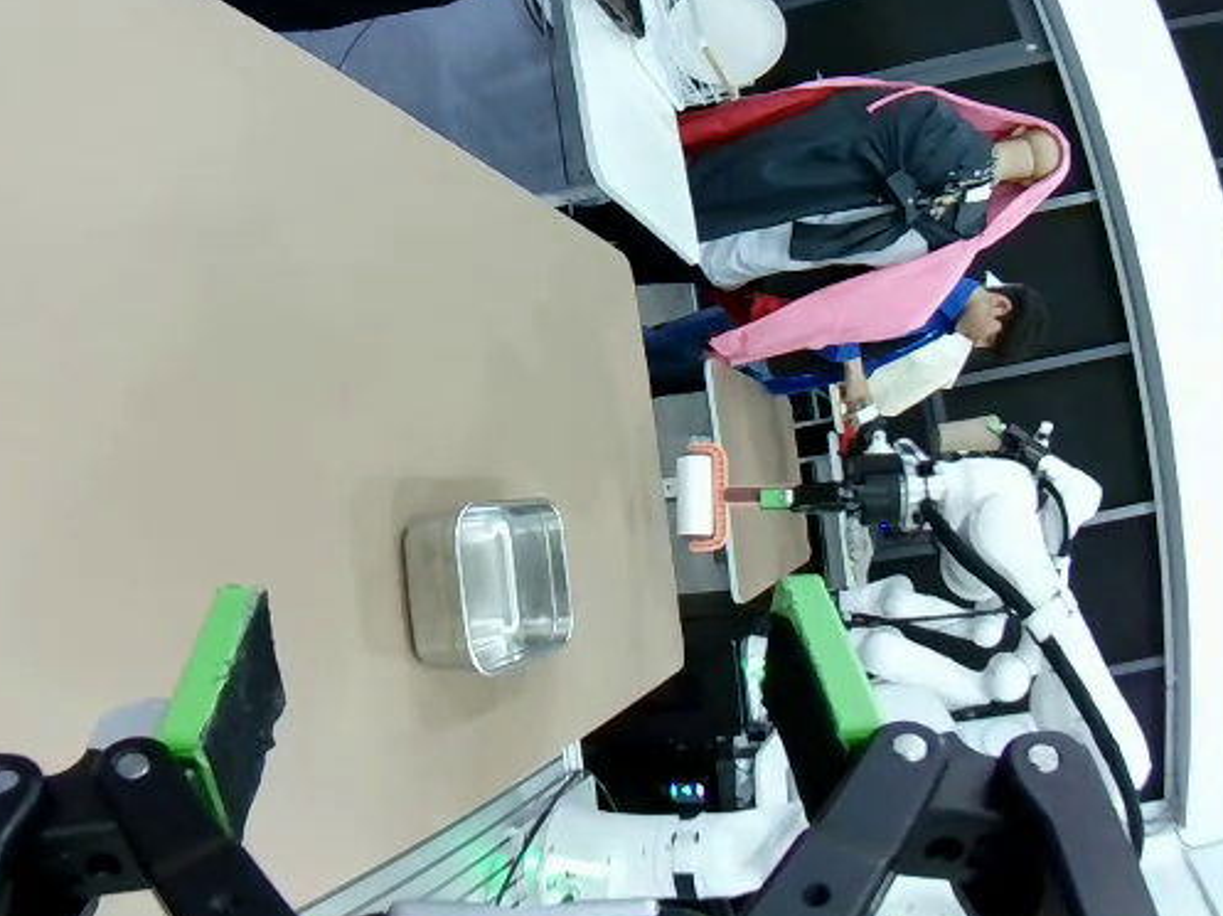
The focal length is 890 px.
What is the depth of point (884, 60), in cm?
461.8
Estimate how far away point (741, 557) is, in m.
2.076
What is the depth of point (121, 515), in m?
0.424
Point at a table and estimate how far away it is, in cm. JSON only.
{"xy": [20, 316], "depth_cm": 38.9}
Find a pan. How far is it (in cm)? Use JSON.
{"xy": [490, 584], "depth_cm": 67.2}
